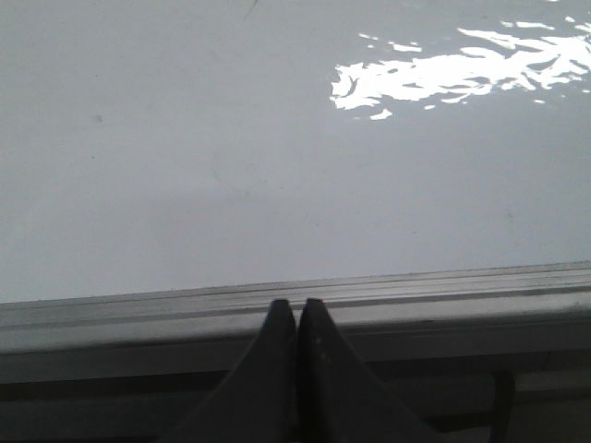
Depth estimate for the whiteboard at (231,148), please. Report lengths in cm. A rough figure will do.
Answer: About 20 cm
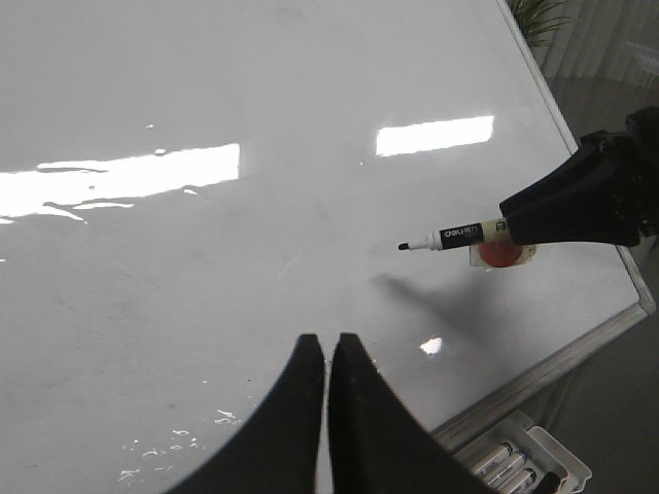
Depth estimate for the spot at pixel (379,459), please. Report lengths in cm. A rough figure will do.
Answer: About 7 cm
